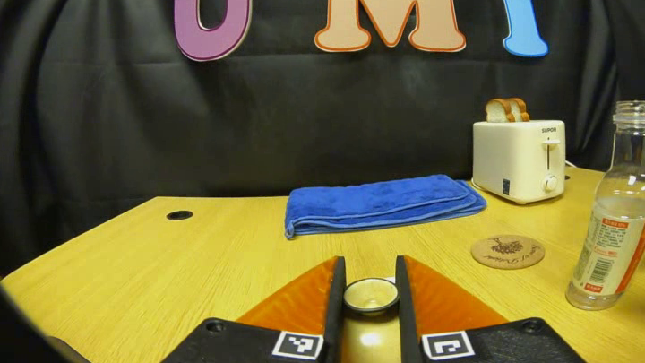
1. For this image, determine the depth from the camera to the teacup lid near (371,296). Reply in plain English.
From the viewpoint of this photo, the teacup lid near (371,296) is 12.8 centimetres away.
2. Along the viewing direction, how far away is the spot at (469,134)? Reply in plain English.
From the lens, the spot at (469,134) is about 59.5 centimetres away.
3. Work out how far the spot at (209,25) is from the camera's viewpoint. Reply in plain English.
The photo places the spot at (209,25) at a depth of 50.3 centimetres.
